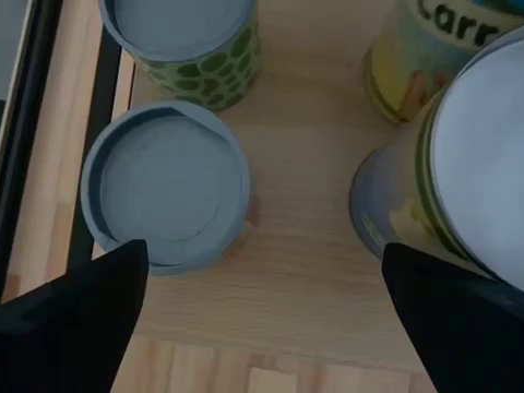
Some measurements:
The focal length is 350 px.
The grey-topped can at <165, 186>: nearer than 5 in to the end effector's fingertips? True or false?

True.

